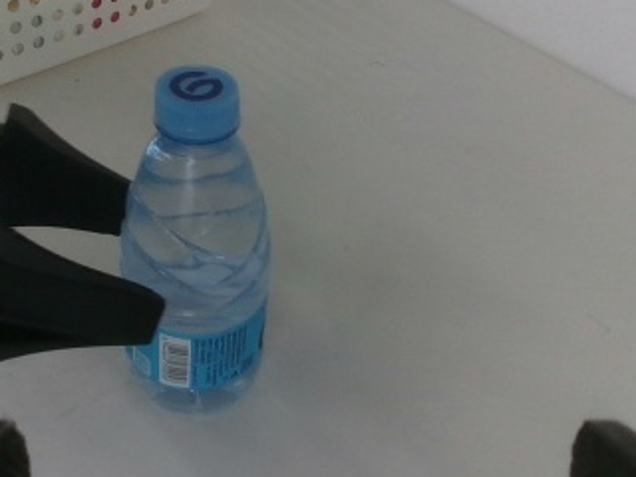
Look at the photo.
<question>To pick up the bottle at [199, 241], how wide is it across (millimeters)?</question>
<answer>Looks like 59 mm.</answer>
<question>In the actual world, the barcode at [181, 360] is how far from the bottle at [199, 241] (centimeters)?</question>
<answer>About 6.4 cm apart.</answer>
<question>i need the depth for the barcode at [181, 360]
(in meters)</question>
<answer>That's 0.385 m.</answer>
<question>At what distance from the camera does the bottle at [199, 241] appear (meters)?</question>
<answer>Looks like 0.347 m.</answer>
